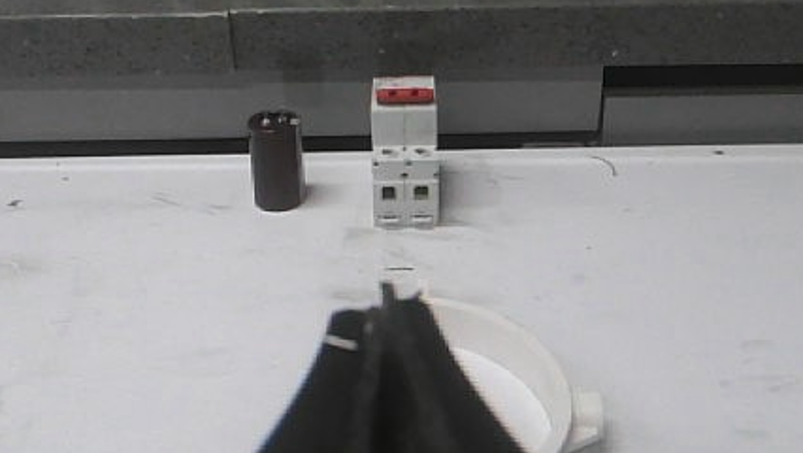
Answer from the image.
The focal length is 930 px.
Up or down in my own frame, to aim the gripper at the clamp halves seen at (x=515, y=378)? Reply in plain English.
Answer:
To aim directly at the clamp halves seen at (x=515, y=378), the end effector must shift, in its own frame, down.
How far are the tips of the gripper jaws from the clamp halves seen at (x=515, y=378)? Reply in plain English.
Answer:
The Euclidean distance from the gripper fingertips to the clamp halves seen at (x=515, y=378) is 29.7 centimeters.
